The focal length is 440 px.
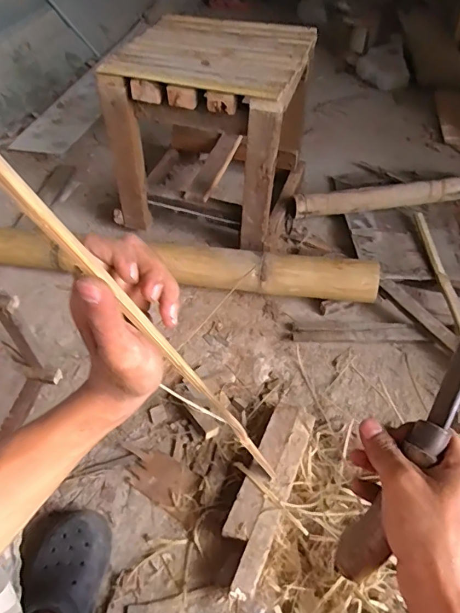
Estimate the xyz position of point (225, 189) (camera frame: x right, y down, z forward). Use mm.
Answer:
(-14, -346, 1296)

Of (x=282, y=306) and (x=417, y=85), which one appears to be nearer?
(x=282, y=306)

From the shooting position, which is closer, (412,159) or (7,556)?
(7,556)

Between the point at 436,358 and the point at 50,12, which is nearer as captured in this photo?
the point at 436,358

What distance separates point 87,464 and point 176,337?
31.0 centimetres

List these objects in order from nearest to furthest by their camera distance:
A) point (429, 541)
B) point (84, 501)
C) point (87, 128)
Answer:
point (429, 541)
point (84, 501)
point (87, 128)

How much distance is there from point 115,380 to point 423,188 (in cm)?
111.2

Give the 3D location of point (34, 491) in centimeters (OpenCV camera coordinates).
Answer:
(-13.7, 13.0, 30.9)

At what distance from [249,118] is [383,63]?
124.3cm

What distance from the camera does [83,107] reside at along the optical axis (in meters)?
1.755

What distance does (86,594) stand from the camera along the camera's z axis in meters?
0.649

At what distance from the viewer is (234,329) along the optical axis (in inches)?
38.23

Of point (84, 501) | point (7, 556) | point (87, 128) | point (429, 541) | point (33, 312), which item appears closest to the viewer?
point (429, 541)

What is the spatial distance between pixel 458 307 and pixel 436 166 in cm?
61.4

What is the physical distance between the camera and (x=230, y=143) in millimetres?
1201

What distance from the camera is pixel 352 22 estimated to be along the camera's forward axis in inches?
72.86

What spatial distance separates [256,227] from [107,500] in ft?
2.135

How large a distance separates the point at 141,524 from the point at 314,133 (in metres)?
1.256

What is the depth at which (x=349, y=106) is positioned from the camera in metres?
1.610

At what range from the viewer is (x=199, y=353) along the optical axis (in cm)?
95.4

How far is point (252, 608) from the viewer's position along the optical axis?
676mm

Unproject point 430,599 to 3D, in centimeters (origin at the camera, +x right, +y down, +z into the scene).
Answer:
(11.3, 16.5, 24.8)

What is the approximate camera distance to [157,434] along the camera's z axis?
0.866 m
